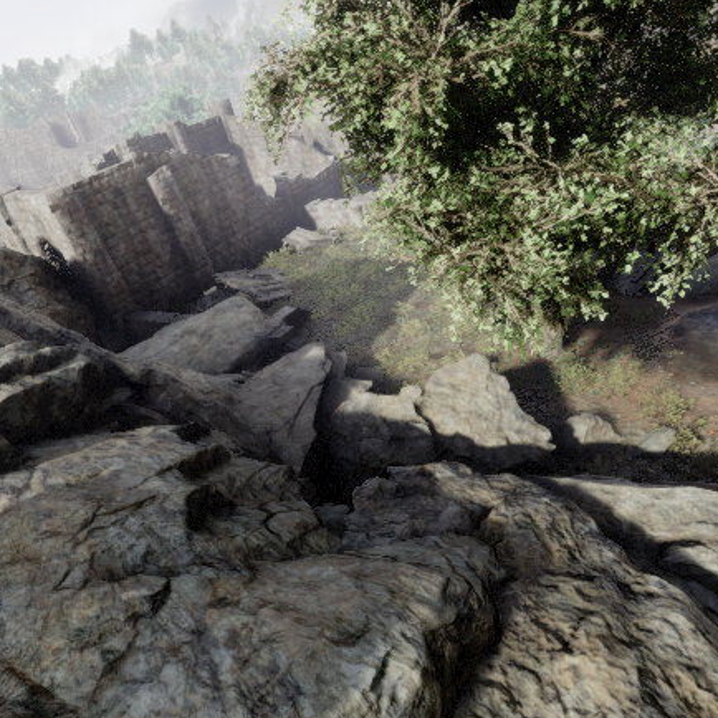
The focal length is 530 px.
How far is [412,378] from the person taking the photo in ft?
54.2

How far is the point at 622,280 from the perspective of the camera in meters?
17.3

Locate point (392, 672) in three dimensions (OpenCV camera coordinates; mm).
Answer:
(236, 2134, 3448)

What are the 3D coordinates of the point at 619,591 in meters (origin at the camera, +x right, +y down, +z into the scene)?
(2.68, 2.40, 5.11)

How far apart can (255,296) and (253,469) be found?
1951 centimetres

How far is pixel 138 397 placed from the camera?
39.1 feet

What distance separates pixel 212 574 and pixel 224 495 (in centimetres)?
194

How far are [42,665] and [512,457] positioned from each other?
27.2 feet

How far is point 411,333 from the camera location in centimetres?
1865

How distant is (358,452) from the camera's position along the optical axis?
11929 mm

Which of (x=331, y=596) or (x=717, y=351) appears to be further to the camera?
(x=717, y=351)

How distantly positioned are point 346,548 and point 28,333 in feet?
37.8

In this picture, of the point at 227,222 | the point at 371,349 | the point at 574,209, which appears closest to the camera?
the point at 574,209

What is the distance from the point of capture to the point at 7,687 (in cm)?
380

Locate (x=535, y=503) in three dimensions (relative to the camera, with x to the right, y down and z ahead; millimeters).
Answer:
(2223, 1829, 6390)

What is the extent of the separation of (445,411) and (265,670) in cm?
834

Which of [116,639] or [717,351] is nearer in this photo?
[116,639]

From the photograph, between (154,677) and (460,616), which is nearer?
(154,677)

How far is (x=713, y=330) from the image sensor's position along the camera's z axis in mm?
13740

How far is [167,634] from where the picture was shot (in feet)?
13.3

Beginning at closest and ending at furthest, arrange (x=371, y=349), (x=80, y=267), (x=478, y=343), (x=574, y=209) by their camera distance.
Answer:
(x=574, y=209) < (x=478, y=343) < (x=371, y=349) < (x=80, y=267)

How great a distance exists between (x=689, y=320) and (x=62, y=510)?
50.9 feet

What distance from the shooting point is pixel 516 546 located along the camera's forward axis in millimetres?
5678
